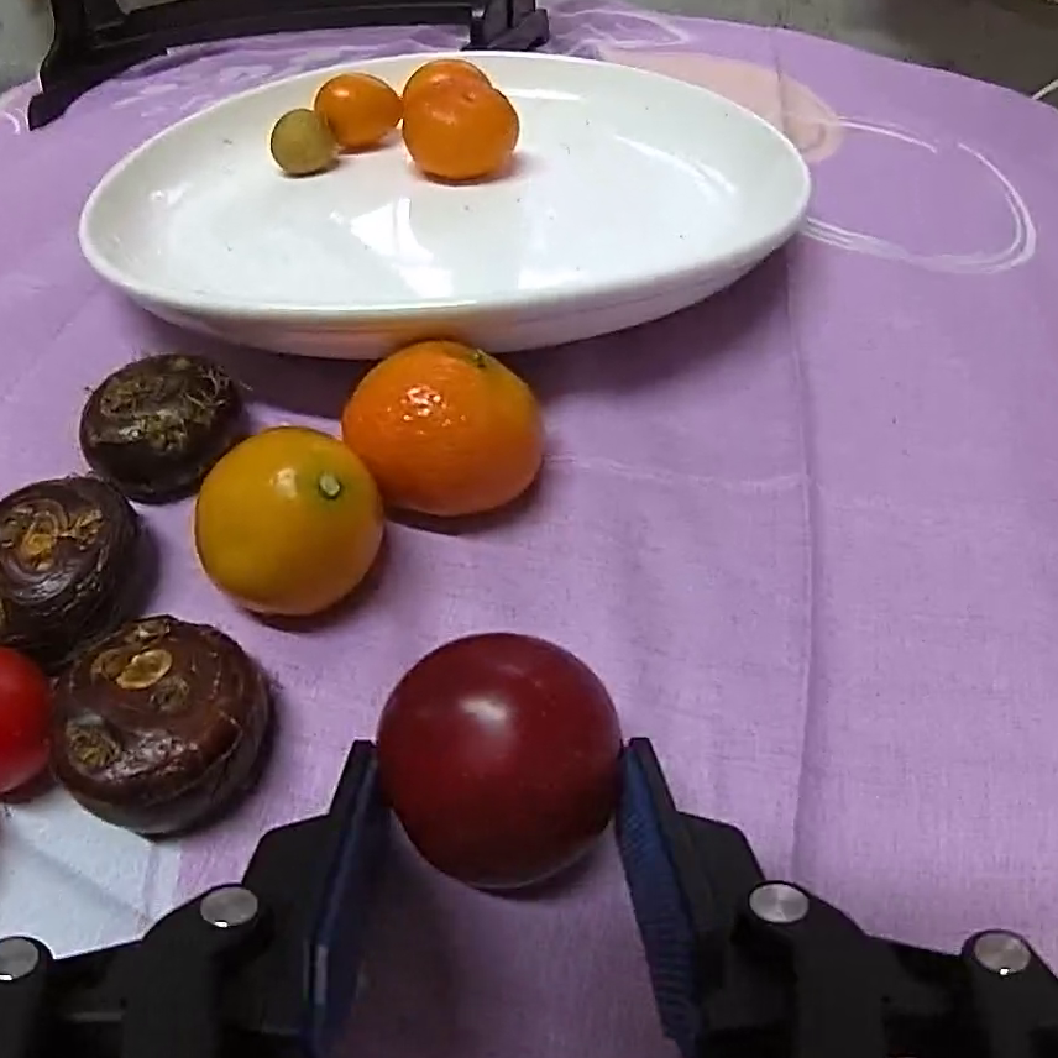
the dark red fruit at x=499, y=736 distance from the white plate at x=643, y=189	236 millimetres.
the white plate at x=643, y=189 depth from viewpoint	259 millimetres.
breadth of the dark red fruit at x=499, y=736	35 millimetres.
the dark red fruit at x=499, y=736 camera depth	100 millimetres.
